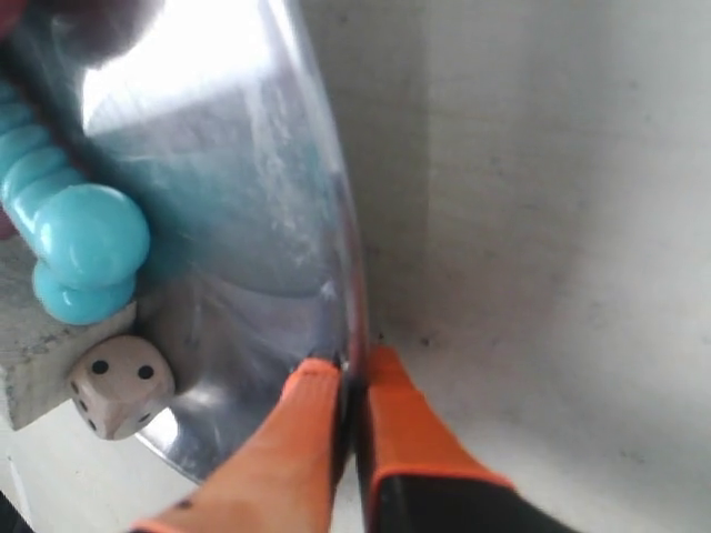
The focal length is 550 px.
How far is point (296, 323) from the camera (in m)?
0.137
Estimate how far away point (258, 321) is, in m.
0.146
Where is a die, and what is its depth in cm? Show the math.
Position in the image: (121, 386)
Endpoints: (81, 414), (161, 354)
Span in the image = √((161 - 81)² + (414 - 354)²) = 100 px
Real span ≈ 3.0 cm
Depth = focal length · real span / span in the image = 550 · 3.0 / 100 = 16.5 cm
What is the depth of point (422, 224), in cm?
12.2
